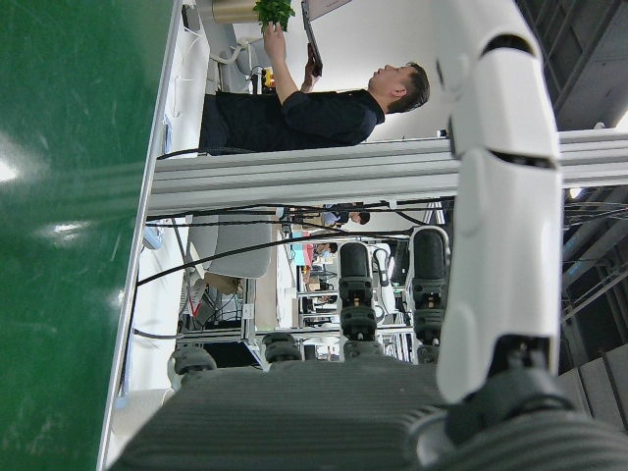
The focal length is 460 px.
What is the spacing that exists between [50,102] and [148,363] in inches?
32.28

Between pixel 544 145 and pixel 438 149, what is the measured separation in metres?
0.448

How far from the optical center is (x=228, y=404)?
8.4 centimetres

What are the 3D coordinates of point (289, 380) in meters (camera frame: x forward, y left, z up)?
(0.101, 0.006, -0.031)

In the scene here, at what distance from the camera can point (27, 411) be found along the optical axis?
20.6 centimetres

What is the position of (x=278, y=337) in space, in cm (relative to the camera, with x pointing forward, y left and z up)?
(23.3, 1.9, -5.0)

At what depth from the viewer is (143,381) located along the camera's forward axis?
0.923m

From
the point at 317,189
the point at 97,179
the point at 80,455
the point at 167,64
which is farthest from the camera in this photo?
the point at 317,189

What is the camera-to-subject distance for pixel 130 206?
1.071 ft

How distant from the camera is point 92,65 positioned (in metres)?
0.279

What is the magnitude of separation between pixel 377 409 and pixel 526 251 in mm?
45

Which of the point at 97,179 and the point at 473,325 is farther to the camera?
the point at 97,179

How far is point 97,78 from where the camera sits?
0.934 ft

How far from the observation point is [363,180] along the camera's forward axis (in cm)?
48.8

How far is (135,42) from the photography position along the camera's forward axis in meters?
0.350

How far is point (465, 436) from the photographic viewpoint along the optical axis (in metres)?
0.067

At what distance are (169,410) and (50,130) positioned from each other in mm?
205

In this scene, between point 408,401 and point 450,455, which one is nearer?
point 450,455

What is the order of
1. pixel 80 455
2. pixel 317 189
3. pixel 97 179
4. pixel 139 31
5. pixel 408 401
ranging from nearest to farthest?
1. pixel 408 401
2. pixel 80 455
3. pixel 97 179
4. pixel 139 31
5. pixel 317 189

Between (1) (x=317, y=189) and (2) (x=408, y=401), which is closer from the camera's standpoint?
(2) (x=408, y=401)

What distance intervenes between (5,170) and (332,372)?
0.176 metres

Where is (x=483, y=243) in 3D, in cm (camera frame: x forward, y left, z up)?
(6.9, -2.5, -0.1)

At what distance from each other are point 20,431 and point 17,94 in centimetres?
15.2
